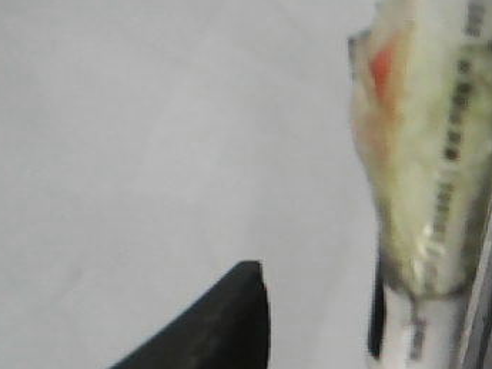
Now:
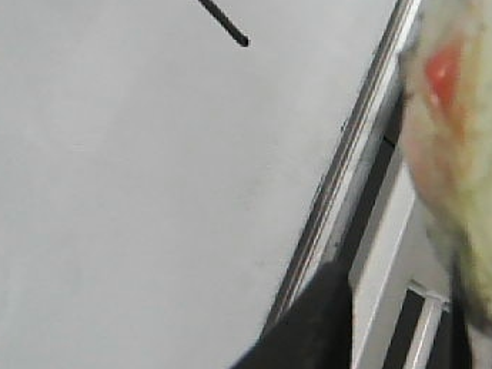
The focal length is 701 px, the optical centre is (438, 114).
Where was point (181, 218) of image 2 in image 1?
[344, 319]
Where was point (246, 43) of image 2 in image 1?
hidden
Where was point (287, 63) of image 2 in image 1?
hidden
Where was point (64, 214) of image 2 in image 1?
hidden
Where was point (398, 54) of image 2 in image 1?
out of view
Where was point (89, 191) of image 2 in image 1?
hidden
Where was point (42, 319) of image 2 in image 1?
out of view
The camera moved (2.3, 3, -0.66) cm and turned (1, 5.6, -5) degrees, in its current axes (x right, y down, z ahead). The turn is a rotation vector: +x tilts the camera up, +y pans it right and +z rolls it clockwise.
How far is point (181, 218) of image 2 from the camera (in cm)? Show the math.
Match in image 1: (344, 319)
Lens distortion: small
Corrected for the turn = (344, 319) rotated by (-1, -5.6, 5) degrees = (254, 324)
Shift in y = 324 - 218 = 106 px
Pixels from centre = 324 - 114 = 210 px
Depth = (focal length * move down - pixels from centre * move ahead) / shift = (701 * 3 - 210 * (-0.66)) / 106 = (2103 - (-138.6)) / 106 = 2241.6 / 106 = 21.1 cm
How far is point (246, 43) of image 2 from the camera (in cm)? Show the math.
Match in image 1: hidden, so can't triangulate
Depth by eye ≈ 22.8 cm
